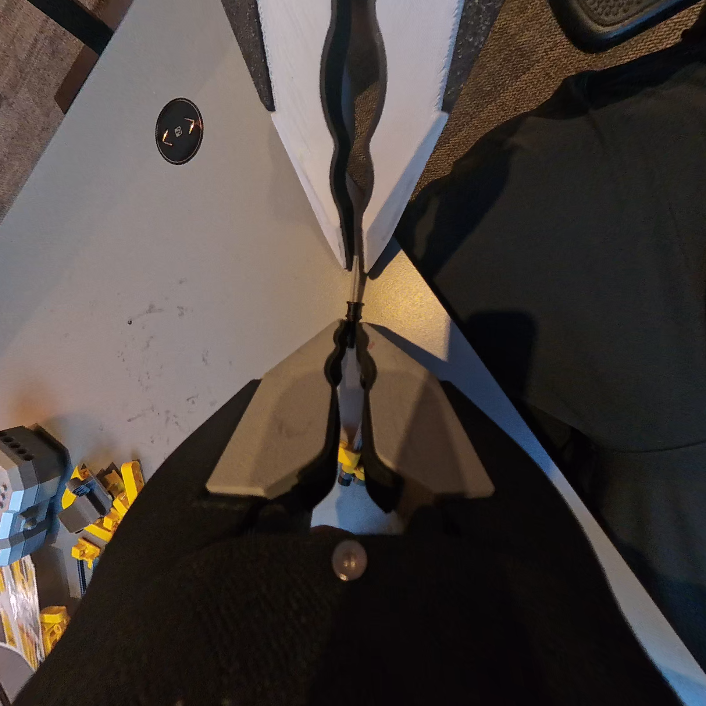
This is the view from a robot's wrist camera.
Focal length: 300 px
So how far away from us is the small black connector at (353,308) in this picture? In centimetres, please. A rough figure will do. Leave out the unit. 15
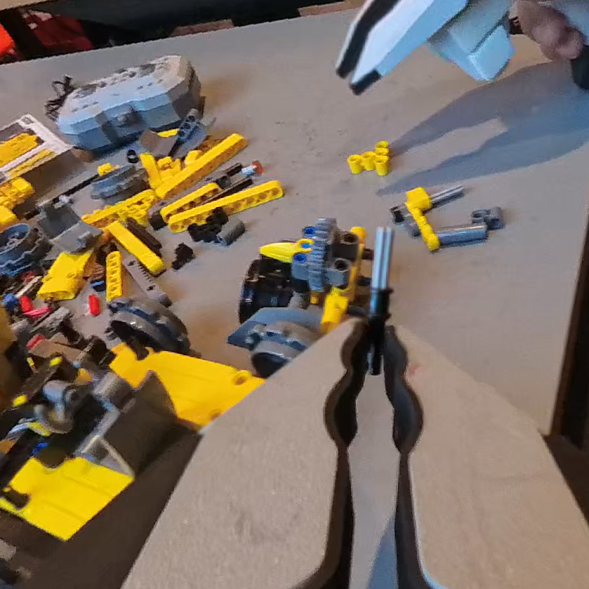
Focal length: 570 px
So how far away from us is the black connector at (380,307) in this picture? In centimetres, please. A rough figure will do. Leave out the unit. 14
